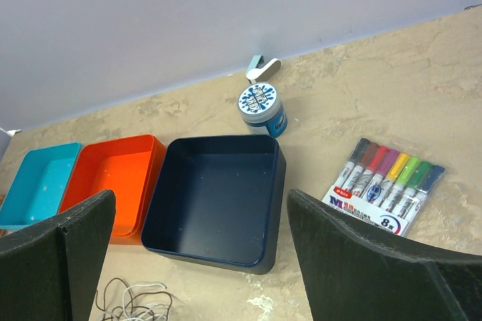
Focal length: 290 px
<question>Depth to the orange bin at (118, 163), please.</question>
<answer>0.599m</answer>
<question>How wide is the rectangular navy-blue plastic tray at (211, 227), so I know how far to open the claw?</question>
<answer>0.192m</answer>
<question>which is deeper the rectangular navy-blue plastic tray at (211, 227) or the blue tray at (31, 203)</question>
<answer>the blue tray</answer>
